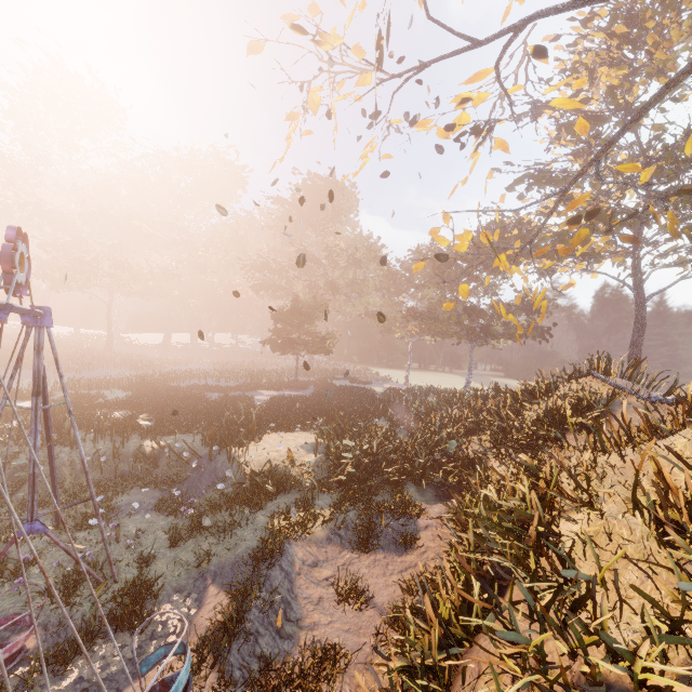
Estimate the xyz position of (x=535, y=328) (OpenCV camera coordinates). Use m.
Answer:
(20.07, -1.89, 36.59)

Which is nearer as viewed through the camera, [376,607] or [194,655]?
[194,655]

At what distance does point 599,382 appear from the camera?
13320 mm

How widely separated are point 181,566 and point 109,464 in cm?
750

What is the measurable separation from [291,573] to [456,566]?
154 inches

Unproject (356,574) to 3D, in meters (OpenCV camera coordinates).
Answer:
(0.27, 5.91, 8.94)

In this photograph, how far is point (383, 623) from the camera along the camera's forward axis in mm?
7391

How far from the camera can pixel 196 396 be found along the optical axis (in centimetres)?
2536

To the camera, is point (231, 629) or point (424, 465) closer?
point (231, 629)

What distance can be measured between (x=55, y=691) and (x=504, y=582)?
7.84 meters

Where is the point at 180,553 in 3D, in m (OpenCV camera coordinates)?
(-4.43, 5.53, 9.23)

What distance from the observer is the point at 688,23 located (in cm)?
2280

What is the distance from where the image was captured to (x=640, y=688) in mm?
3629

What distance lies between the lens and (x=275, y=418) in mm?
19500

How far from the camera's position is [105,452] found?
13.3 meters

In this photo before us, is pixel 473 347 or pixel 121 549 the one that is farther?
pixel 473 347

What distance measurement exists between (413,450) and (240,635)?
9.11m

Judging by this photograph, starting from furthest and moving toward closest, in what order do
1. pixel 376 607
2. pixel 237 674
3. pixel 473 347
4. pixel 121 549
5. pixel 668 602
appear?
pixel 473 347 → pixel 121 549 → pixel 376 607 → pixel 237 674 → pixel 668 602

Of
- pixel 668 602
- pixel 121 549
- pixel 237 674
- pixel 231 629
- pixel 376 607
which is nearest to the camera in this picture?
pixel 668 602

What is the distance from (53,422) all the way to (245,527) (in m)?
13.7

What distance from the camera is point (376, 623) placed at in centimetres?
739

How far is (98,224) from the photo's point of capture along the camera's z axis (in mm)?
46719

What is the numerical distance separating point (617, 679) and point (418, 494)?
9.34 meters
